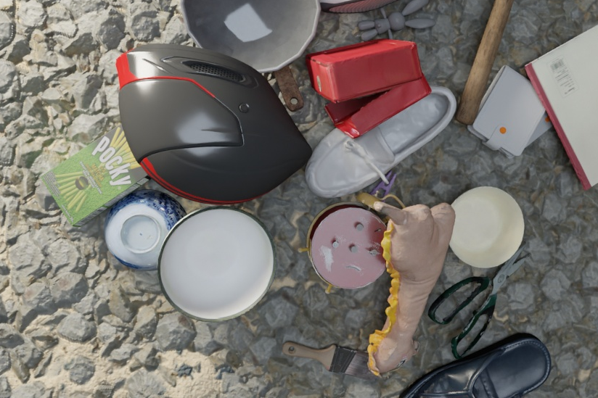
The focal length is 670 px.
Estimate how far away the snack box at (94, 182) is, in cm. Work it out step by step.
Edge pixels: (57, 204), (132, 153)
True size across the view ~ 12.3 cm
Size in pixels = sqrt((132 - 57)**2 + (204 - 153)**2) = 91 px
Depth = focal length * true size / size in pixels = 670 * 12.3 / 91 = 90.6 cm
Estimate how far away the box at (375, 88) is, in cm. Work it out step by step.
Edge pixels: (313, 88), (418, 52)
True size across the view ~ 14.8 cm
Size in pixels = sqrt((418 - 313)**2 + (88 - 52)**2) = 111 px
Depth = focal length * true size / size in pixels = 670 * 14.8 / 111 = 89.3 cm
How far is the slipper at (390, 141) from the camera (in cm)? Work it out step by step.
Edge pixels: (305, 180), (456, 104)
True size across the view ~ 24.0 cm
Size in pixels = sqrt((456 - 305)**2 + (180 - 104)**2) = 169 px
Depth = focal length * true size / size in pixels = 670 * 24.0 / 169 = 95.1 cm
